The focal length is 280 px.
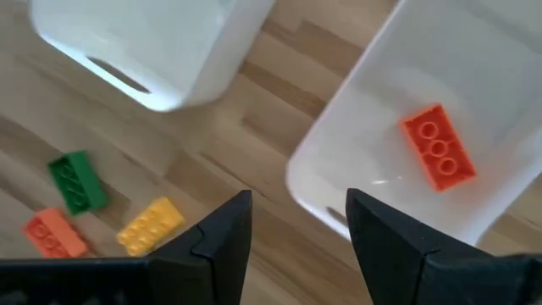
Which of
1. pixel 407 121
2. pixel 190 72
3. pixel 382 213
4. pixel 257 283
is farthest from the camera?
pixel 257 283

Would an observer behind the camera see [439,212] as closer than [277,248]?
Yes

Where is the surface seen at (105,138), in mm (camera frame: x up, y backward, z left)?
(16, -298, 187)

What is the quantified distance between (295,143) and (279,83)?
5.8 cm

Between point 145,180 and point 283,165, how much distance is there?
0.15 meters

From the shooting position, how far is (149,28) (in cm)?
27.0

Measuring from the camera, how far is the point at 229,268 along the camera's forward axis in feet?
0.24

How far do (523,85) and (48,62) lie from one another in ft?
1.49

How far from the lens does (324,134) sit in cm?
25.1

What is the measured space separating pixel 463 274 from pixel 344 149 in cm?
20.6

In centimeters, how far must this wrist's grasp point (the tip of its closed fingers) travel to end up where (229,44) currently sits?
14.3

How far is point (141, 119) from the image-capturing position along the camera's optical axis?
288 mm

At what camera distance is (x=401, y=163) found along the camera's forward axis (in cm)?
24.2

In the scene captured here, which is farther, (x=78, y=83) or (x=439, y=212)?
(x=78, y=83)

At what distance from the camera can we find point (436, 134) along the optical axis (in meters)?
0.21

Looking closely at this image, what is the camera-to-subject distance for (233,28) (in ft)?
0.63

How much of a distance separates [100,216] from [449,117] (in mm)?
372

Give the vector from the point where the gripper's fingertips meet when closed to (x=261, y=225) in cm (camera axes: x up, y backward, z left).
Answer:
(-5.5, -17.0, 2.6)

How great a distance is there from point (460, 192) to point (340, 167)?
0.332ft

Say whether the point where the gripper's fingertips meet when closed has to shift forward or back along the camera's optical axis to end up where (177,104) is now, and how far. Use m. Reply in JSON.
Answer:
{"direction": "forward", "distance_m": 0.080}

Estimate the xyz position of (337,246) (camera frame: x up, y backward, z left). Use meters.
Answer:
(-0.092, -0.268, -0.059)

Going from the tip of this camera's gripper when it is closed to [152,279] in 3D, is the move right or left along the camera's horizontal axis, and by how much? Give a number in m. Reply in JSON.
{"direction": "left", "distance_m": 0.028}

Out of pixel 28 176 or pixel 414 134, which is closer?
pixel 414 134

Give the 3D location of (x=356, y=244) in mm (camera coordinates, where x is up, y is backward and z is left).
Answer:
(-32, -95, -27)

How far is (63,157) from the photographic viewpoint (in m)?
0.28

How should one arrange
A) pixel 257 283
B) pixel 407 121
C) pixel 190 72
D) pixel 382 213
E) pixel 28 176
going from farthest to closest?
pixel 28 176, pixel 257 283, pixel 190 72, pixel 407 121, pixel 382 213

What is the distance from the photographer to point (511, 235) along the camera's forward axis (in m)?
0.24
